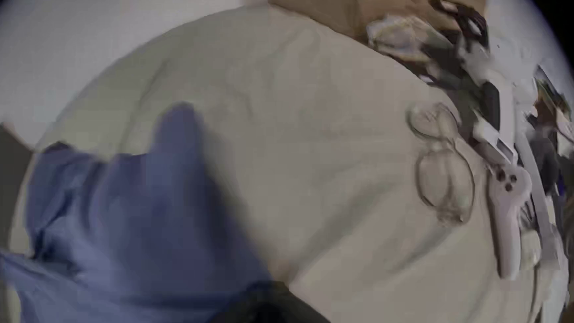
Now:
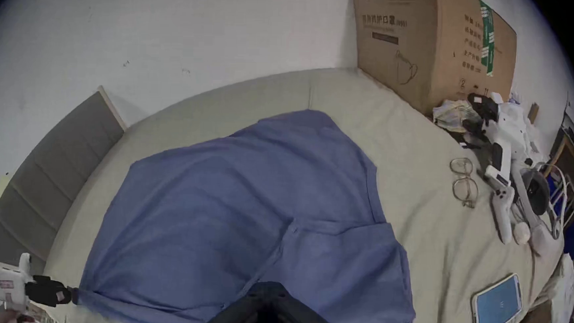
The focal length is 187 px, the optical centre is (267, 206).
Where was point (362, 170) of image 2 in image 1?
[176, 172]
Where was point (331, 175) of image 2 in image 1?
[125, 197]
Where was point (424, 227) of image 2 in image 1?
hidden
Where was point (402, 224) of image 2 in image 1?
hidden
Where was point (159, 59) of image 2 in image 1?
out of view
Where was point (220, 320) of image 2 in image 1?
on the gripper
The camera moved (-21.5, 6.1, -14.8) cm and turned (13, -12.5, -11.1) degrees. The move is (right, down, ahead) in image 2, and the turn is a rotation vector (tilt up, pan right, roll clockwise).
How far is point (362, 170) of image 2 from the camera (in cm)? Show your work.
Same point in image 1: (176, 172)
Lens distortion: too large to triangulate
Depth ≈ 31.2 cm
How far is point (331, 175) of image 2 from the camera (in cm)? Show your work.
Same point in image 1: (125, 197)
Lens distortion: too large to triangulate
Depth ≈ 32.0 cm
